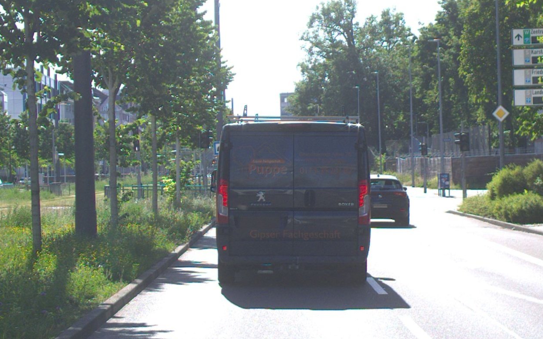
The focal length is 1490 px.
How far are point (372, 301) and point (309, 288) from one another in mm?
1894

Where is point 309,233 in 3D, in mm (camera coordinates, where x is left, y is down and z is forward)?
(-478, 803, 18754)

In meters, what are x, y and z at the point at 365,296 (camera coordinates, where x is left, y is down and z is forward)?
(-1.14, 1.54, 18.06)

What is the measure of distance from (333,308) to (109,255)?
398 centimetres

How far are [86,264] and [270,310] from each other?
3166mm

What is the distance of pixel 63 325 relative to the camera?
43.2ft

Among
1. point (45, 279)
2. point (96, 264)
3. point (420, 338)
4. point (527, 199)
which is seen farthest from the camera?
point (527, 199)

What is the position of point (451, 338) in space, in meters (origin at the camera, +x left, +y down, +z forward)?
(-1.63, 1.53, 13.44)

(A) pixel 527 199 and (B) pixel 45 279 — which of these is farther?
(A) pixel 527 199

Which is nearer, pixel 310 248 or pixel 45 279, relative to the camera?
pixel 45 279

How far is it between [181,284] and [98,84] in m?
6.12

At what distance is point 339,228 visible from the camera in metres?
18.8

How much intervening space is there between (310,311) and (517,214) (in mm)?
27102

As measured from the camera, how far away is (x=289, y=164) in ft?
61.6

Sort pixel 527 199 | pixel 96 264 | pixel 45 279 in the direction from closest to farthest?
pixel 45 279 < pixel 96 264 < pixel 527 199

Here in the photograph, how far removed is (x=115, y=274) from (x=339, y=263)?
2.88 meters

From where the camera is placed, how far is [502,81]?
52071 mm

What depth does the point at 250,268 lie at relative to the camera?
61.9 feet

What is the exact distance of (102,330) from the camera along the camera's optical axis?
44.1 ft

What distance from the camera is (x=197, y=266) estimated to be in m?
23.7

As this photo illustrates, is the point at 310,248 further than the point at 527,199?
No

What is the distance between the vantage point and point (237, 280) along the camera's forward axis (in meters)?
19.4

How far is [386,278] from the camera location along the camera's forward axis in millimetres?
20914
